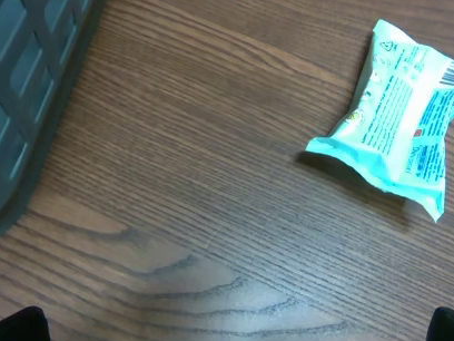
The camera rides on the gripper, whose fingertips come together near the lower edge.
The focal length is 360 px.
Q: In order to align with the teal packet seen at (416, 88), should the arm translate left or right?
A: right
Q: vertical distance from gripper axis to the teal packet (end-effector frame) (centimeters)?
A: up: 3.5
Q: depth of the teal packet
Give it in centimeters.
A: 22.9
